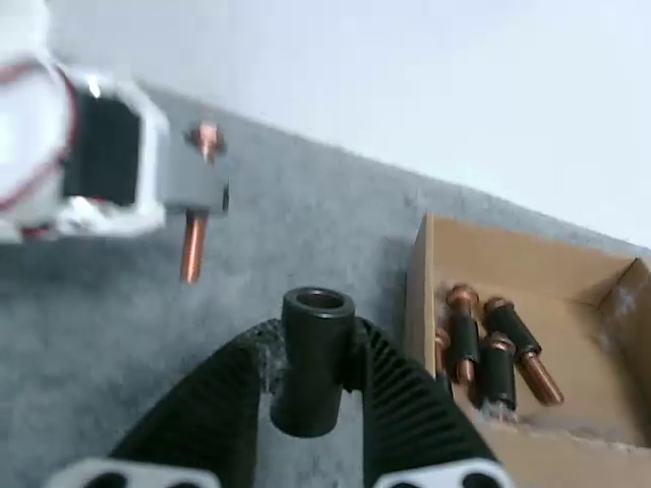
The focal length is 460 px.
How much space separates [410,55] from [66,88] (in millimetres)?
388

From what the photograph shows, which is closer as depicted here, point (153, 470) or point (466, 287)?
point (153, 470)

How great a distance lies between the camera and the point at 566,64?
0.42 metres

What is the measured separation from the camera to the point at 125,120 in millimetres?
149

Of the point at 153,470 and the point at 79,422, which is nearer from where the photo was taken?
the point at 153,470

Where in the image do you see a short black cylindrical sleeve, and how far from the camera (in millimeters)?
(310, 367), 115 millimeters

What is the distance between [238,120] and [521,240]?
0.37m

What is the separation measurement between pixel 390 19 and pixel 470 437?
45.2 cm

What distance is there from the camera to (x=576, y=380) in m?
0.29

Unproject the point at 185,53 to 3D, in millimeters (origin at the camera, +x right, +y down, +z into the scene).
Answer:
(-185, -234, 563)

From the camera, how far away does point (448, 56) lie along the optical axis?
17.72 inches

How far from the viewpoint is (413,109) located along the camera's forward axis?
0.49m

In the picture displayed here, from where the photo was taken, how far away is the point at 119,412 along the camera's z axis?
22.2 cm

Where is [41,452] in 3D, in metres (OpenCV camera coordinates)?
(-0.129, 0.091, 0.199)

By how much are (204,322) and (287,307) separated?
179mm

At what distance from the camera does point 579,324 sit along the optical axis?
1.114ft

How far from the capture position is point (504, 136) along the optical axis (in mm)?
466

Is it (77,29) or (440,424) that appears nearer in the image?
(440,424)
